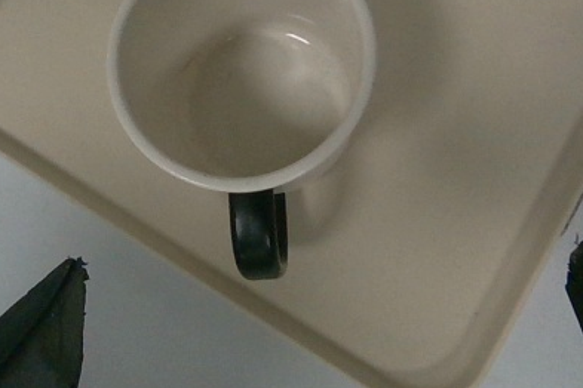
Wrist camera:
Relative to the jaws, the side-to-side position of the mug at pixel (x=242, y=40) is 15 mm left.
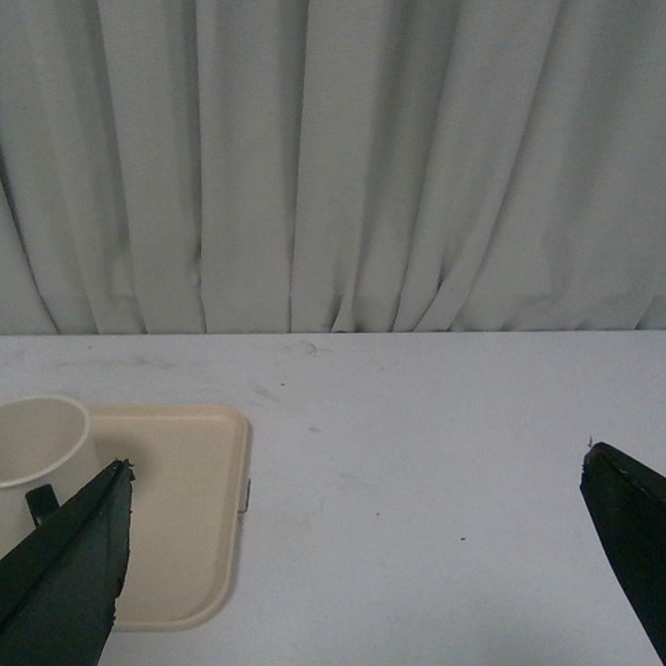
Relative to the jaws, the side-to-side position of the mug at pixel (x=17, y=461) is 224 mm left.
